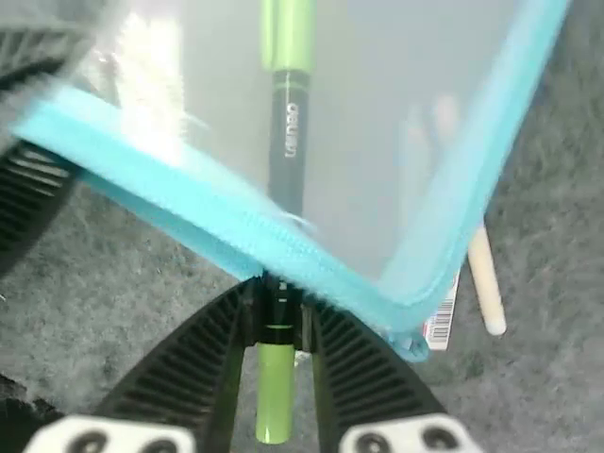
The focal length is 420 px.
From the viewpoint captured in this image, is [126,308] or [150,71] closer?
[150,71]

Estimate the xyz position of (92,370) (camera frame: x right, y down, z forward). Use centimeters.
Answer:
(-13.2, 8.7, 25.9)

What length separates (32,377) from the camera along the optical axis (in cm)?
25.9

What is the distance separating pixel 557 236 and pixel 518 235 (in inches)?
0.91

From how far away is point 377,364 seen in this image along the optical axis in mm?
97

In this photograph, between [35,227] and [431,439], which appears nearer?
[431,439]

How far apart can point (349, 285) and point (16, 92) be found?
0.348 ft

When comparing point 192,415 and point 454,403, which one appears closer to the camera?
point 192,415

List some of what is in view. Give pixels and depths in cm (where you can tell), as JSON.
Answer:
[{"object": "pale stick", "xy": [486, 283], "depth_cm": 24.3}, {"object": "green pen", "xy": [287, 114]}, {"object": "small printed label", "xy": [442, 319]}]

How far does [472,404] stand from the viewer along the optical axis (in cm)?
27.6

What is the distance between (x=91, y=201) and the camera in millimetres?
227

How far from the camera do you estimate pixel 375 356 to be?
0.325 ft

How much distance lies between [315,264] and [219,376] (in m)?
0.041

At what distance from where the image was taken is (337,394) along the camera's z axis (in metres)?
0.089

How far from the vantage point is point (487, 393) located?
274 millimetres

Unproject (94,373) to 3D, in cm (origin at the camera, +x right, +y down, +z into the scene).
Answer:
(-13.1, 8.9, 25.9)

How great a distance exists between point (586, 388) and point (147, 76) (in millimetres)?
321

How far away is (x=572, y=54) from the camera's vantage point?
0.216 metres
